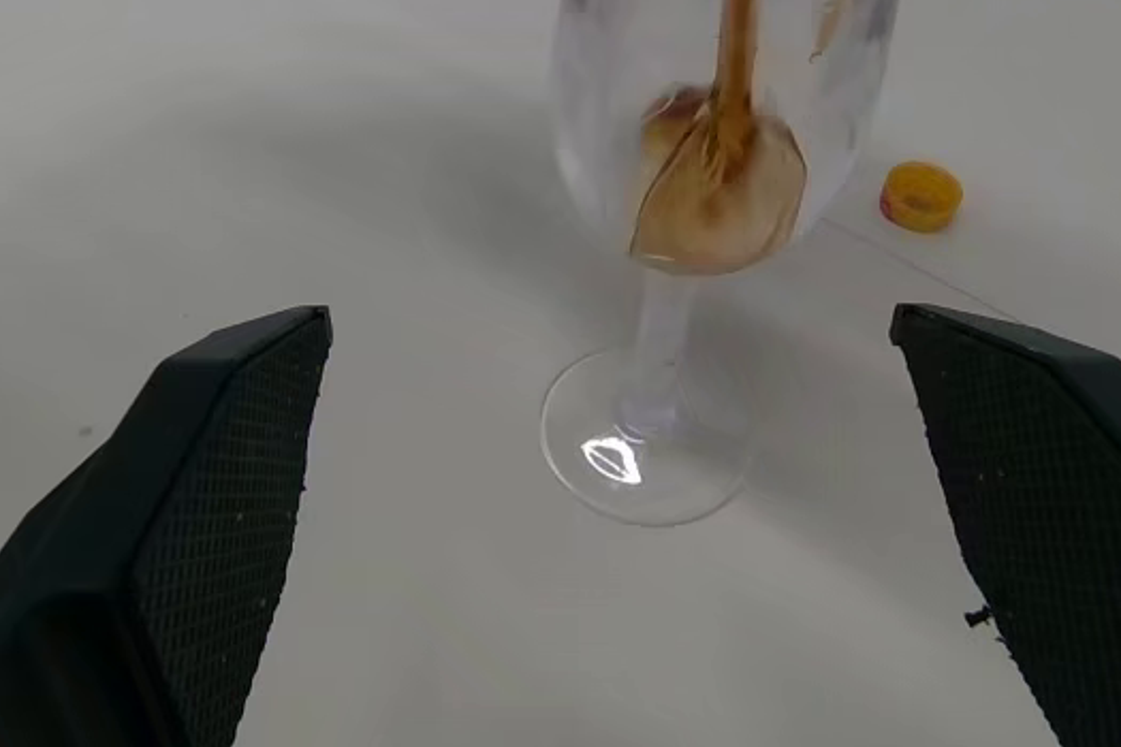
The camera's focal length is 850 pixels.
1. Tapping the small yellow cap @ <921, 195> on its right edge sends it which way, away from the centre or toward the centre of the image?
toward the centre
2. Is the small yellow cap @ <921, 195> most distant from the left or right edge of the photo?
left
